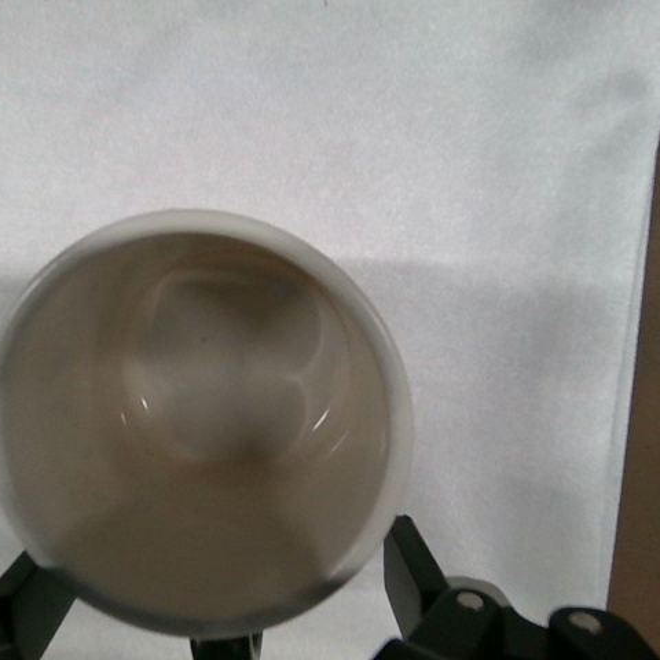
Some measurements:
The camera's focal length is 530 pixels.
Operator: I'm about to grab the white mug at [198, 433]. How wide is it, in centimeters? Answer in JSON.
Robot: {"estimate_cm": 10.3}
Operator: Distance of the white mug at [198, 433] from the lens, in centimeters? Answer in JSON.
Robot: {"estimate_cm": 18.2}
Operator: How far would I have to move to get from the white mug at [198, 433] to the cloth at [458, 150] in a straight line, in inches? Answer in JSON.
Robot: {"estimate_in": 5.1}
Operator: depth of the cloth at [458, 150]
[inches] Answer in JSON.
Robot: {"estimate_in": 6.9}
